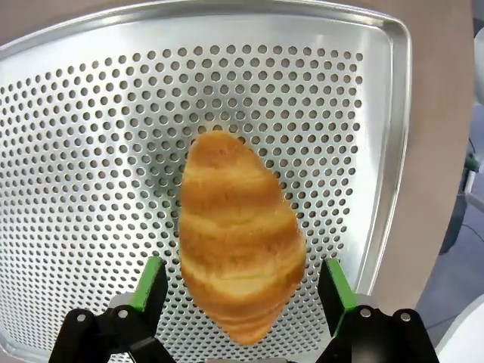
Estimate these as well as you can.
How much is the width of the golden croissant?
roughly 0.063 meters
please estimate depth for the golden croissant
roughly 0.120 meters
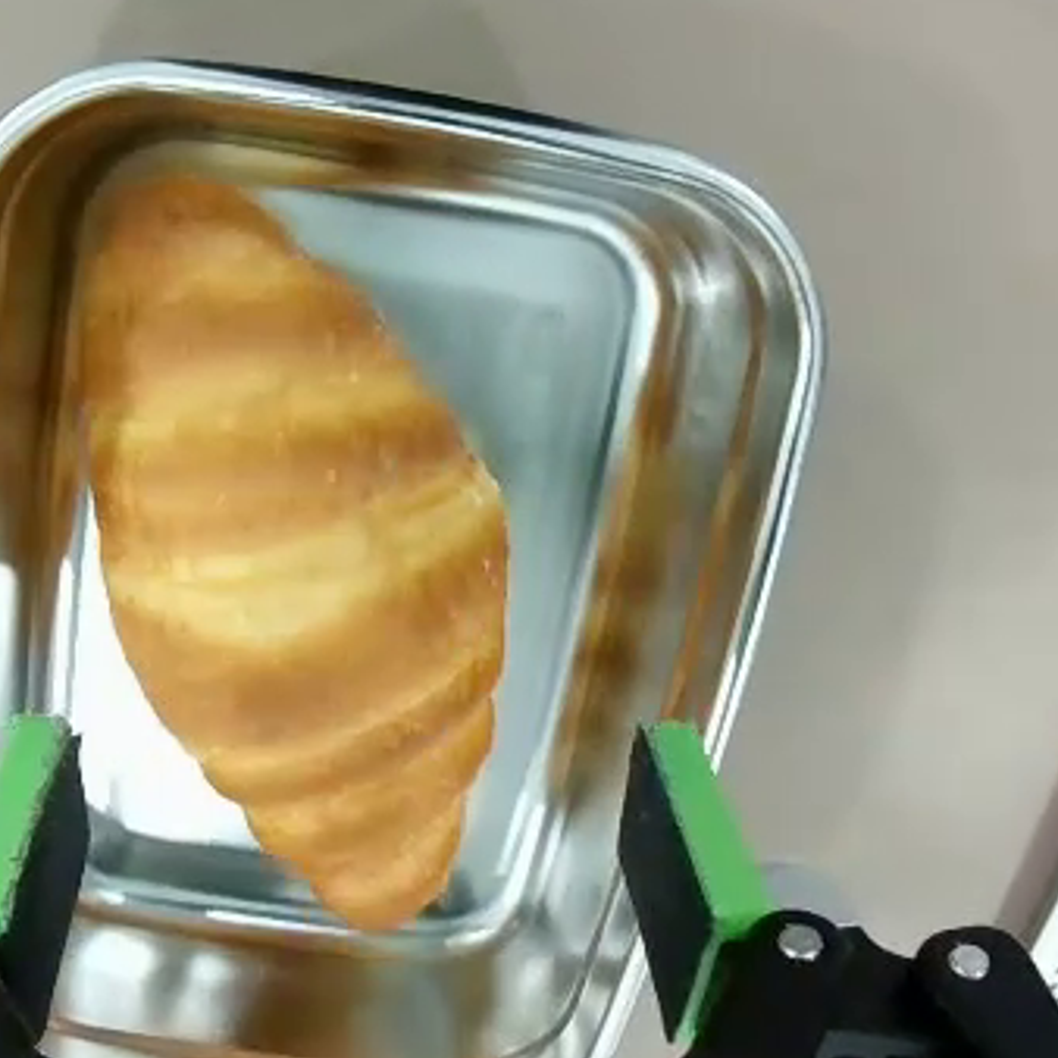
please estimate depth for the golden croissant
roughly 0.170 meters
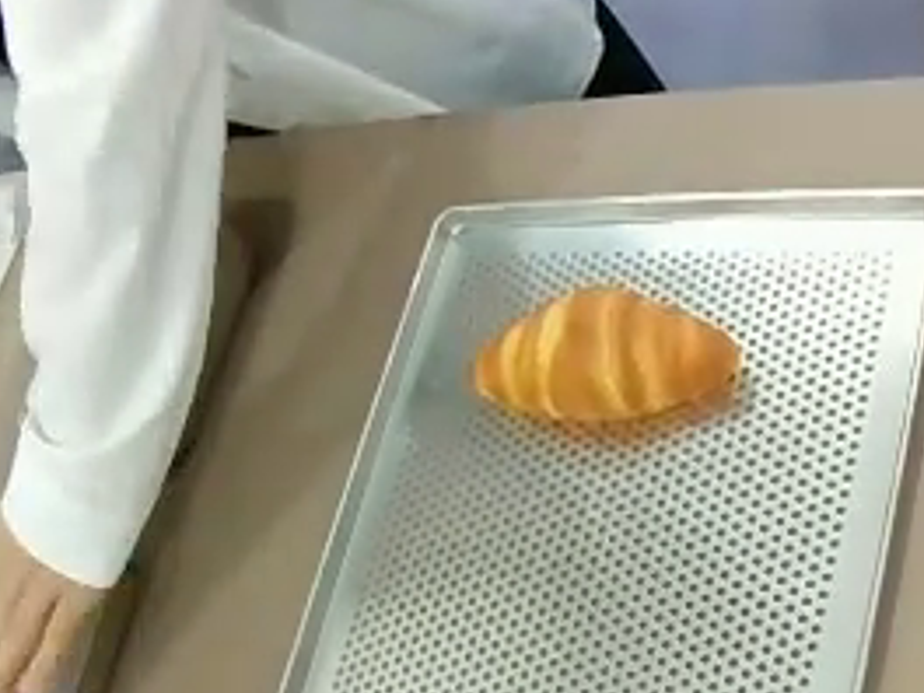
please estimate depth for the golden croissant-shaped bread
roughly 0.608 meters
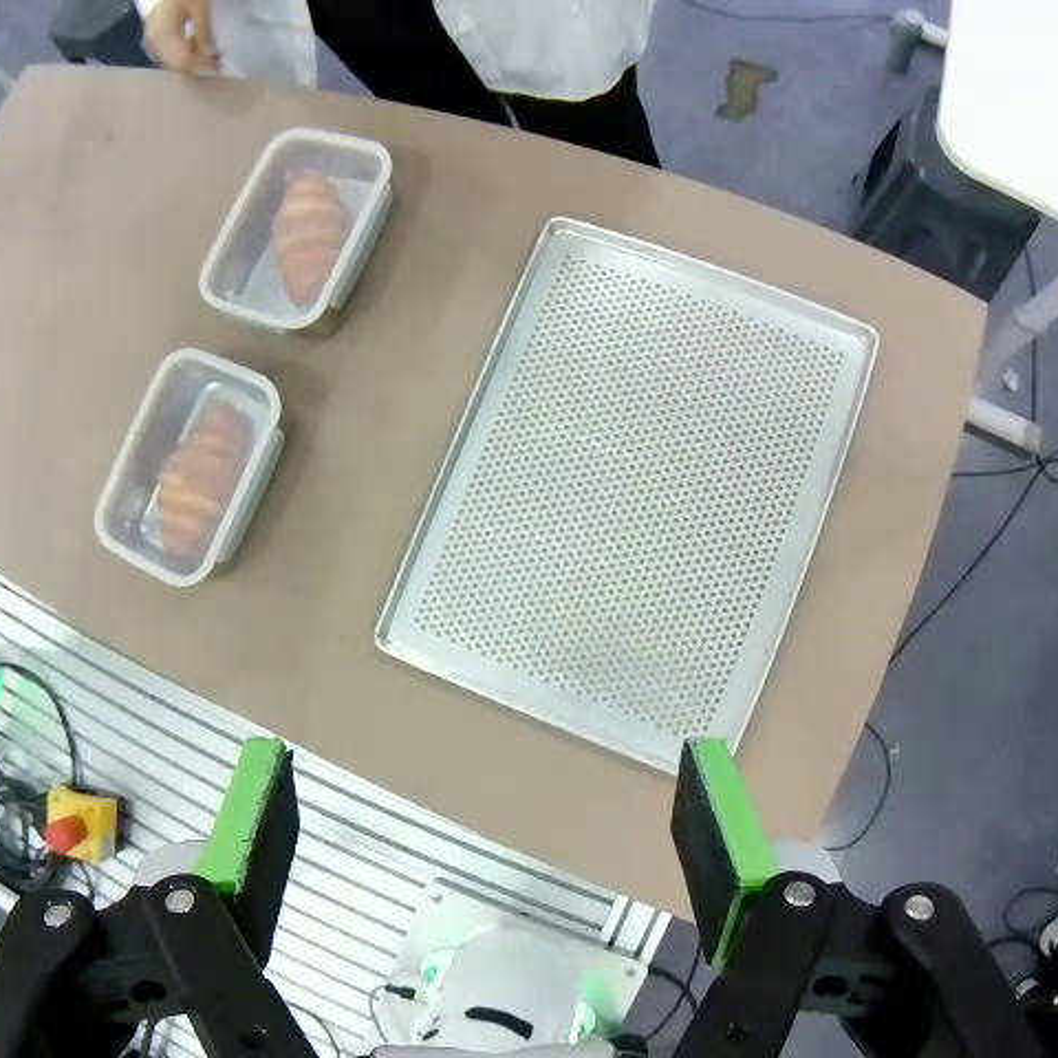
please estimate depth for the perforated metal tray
roughly 0.642 meters
